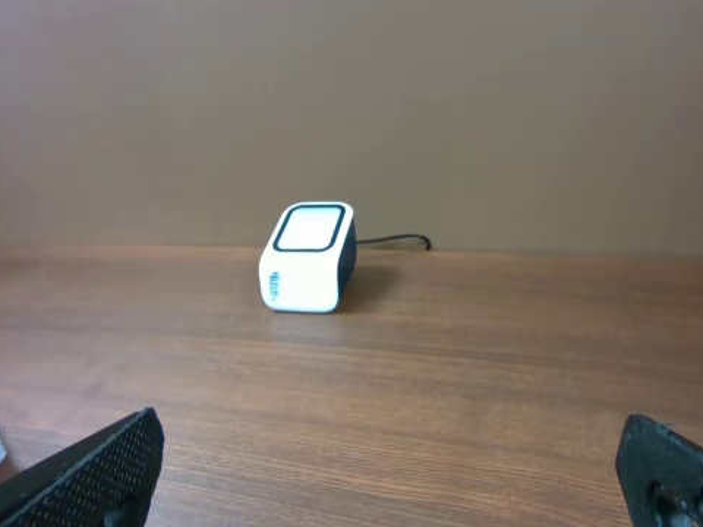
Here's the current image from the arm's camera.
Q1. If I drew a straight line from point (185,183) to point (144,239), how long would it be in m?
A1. 0.137 m

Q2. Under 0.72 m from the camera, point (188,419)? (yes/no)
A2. yes

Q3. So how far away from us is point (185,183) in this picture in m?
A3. 0.715 m

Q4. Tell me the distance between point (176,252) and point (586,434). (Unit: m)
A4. 0.616 m

